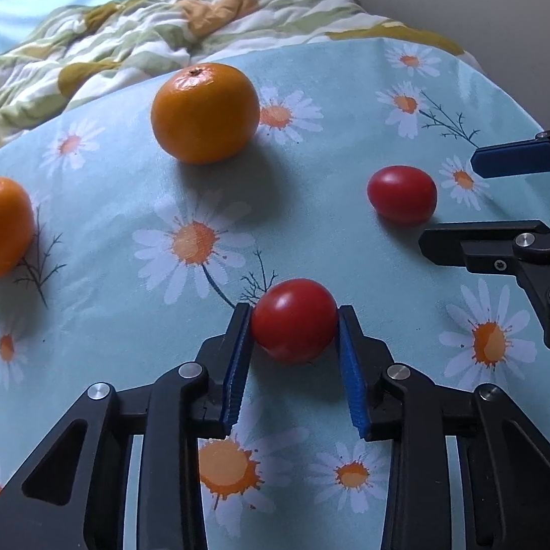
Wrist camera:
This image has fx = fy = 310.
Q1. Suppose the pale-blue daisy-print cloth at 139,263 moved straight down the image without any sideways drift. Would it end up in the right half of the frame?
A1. no

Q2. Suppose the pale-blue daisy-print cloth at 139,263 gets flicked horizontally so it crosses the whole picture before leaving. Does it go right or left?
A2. right

